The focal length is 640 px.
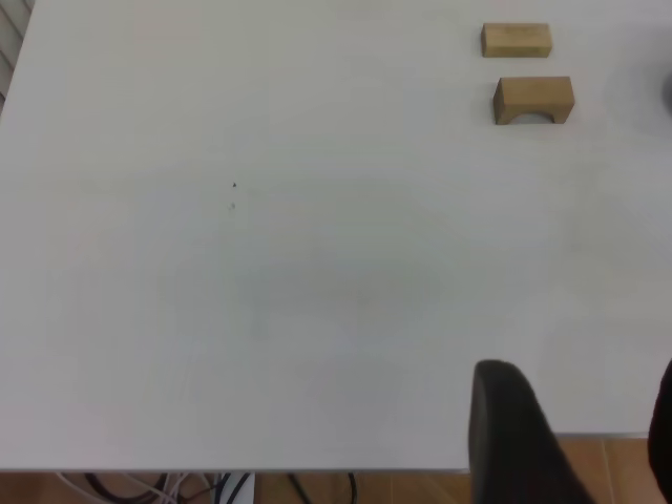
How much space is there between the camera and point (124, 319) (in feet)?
1.621

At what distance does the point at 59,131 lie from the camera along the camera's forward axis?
1.878ft

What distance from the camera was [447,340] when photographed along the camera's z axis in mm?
488

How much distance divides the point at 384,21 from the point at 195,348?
1.207 ft

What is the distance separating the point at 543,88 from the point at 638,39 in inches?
5.73

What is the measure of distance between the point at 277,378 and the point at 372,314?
0.087 m

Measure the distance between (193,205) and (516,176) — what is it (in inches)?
10.84

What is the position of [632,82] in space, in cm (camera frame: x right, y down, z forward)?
(26.8, -16.4, 60.1)

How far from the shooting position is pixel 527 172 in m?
0.556

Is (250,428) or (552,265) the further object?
(552,265)

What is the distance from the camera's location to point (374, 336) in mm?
489

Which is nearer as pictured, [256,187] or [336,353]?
[336,353]

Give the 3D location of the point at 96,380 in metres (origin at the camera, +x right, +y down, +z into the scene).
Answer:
(-0.180, 0.088, 0.473)

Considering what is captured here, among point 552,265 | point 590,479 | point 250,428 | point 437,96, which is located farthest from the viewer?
point 590,479

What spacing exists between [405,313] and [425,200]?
10.6 centimetres

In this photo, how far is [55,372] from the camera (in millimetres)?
476

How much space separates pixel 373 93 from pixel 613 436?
1.147 ft

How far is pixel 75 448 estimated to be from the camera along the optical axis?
17.79 inches

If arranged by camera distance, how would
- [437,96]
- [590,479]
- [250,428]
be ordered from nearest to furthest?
[250,428]
[437,96]
[590,479]

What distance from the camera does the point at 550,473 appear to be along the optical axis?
8.6 centimetres

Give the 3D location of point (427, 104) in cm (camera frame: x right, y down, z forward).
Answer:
(7.7, -14.2, 58.9)

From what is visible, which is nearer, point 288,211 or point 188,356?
point 188,356

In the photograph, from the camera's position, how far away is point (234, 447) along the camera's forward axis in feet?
1.486
